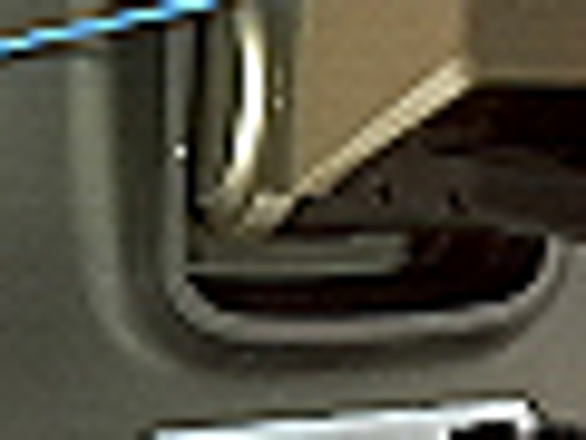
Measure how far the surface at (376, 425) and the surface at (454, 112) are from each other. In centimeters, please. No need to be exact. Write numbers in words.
twenty-two centimetres

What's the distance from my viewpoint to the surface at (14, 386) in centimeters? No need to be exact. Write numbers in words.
thirty-seven centimetres

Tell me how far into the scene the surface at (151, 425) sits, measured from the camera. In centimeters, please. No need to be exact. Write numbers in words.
forty centimetres

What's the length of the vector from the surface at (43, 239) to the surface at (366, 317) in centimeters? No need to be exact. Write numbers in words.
sixteen centimetres

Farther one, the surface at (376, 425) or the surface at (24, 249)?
the surface at (376, 425)

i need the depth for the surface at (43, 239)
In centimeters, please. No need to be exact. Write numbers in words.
thirty-seven centimetres

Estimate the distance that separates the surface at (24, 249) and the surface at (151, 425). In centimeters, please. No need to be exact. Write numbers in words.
ten centimetres

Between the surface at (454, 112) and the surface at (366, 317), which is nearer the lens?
the surface at (454, 112)

